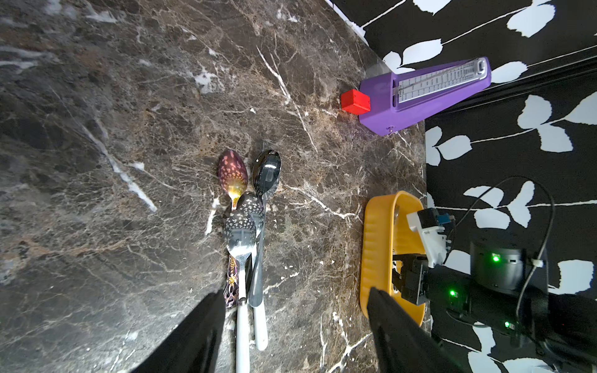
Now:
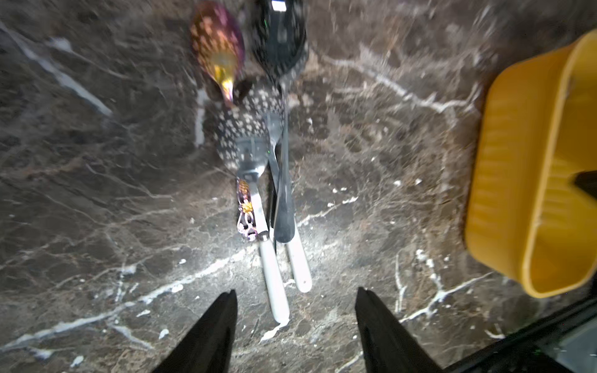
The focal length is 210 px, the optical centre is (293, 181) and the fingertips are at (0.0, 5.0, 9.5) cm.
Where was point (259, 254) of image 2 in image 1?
[234, 317]
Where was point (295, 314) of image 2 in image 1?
out of view
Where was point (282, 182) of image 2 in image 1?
[258, 261]
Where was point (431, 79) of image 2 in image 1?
[338, 200]
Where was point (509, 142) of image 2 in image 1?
[375, 240]
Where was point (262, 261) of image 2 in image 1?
[236, 323]
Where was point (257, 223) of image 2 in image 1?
[239, 291]
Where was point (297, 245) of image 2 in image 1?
[261, 309]
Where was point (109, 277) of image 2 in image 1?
[113, 344]
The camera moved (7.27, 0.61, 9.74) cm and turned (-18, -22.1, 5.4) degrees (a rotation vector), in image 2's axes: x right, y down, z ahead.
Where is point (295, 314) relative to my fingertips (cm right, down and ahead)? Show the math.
Match in image 1: out of view, so can't triangulate
Depth ≈ 20.3 cm
Right of the camera ≈ 0.2 cm
Down from the camera ≈ 12.1 cm
From the fingertips = (right, down, depth) − fingertips = (0.2, 12.1, 20.3) − (0.0, 5.0, 9.5) = (0.2, 7.1, 10.8) cm
Between the fingers? no
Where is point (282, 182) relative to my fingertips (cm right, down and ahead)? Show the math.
Match in image 1: (258, 261)
Lens distortion: small
Without the rotation = (258, 261) rotated by (18, 22.1, -5.4) degrees = (345, 190)
Shift in x = 345 − 282 = 63 px
Pixels from centre = 345 − 293 = 52 px
Depth = (focal length × move right − pixels from centre × move ahead) ÷ shift = (210 × 7.27 − 52 × 9.74) ÷ 63 = (1526.7 − 506.48) ÷ 63 = 1020.22 ÷ 63 = 16.2 cm
Right of the camera = (x − centre x) × depth ÷ focal length = (282 − 293) × 16.2 ÷ 210 = -0.8 cm
Down from the camera = (y − centre y) × depth ÷ focal length = (182 − 181) × 16.2 ÷ 210 = 0.1 cm
From the fingertips = (right, down, depth) − fingertips = (-0.8, 0.1, 16.2) − (0.0, 5.0, 9.5) = (-0.8, -4.9, 6.7) cm
Between the fingers? no
